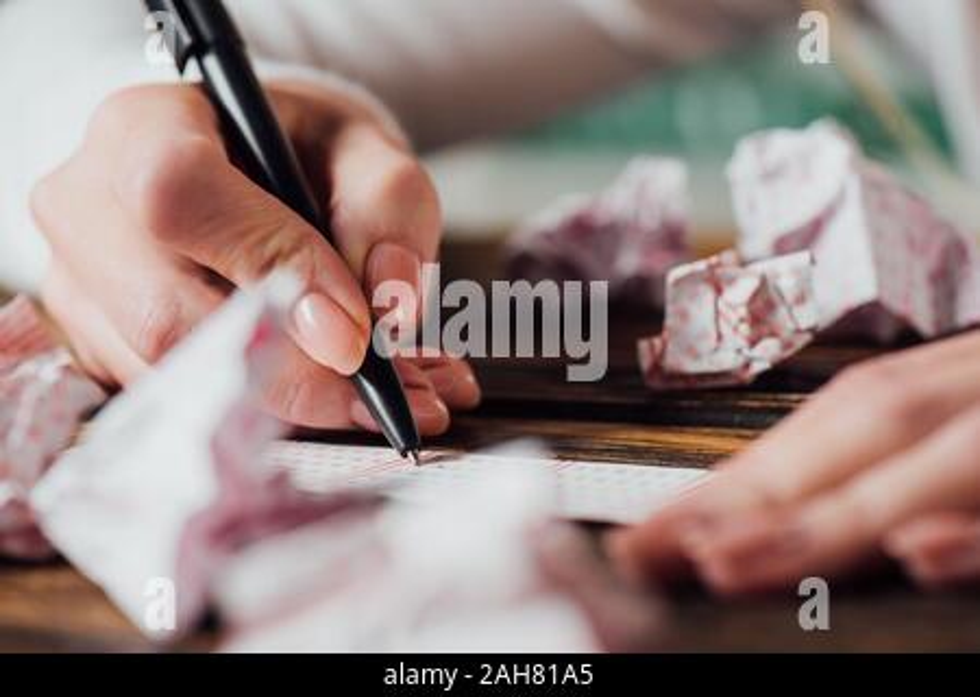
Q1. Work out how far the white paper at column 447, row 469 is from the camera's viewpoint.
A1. 43 centimeters

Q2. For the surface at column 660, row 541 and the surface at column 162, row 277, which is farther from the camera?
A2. the surface at column 162, row 277

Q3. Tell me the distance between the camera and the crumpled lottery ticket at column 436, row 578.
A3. 36 centimeters

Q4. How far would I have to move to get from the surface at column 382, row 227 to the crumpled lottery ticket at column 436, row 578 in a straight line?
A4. 16 centimeters

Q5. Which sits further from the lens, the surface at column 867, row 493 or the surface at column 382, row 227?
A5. the surface at column 382, row 227

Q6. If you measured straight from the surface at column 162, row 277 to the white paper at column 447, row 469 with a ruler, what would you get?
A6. 10 centimeters

